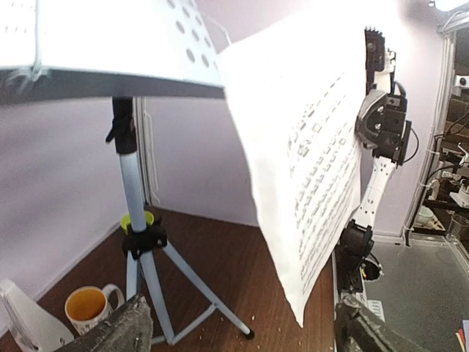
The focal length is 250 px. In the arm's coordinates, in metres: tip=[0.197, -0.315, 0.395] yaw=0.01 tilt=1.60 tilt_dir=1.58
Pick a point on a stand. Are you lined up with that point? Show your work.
Stand: pixel (143, 238)
Spot straight below the gripper: below the picture
Offset right in the picture ~ -0.120 m
Offset up in the picture ~ 0.167 m
Picture right, in the arm's axes = (cos(yaw), sin(yaw)) = (cos(0.01), sin(0.01)) = (1.000, 0.010)
Picture up, in the arm's axes = (-sin(yaw), cos(yaw)) = (-0.010, 1.000)
Move = offset right * picture right + offset up * picture up = -0.120 * (1.000, 0.010) + 0.167 * (-0.010, 1.000) = (-0.122, 0.166) m
New position = tip + move = (0.197, -0.315) + (-0.122, 0.166) = (0.075, -0.149) m
Length of the move = sqrt((-0.122)**2 + 0.166**2) = 0.206 m
Lined up (within 0.02 m)? 0.206 >= 0.02, so no
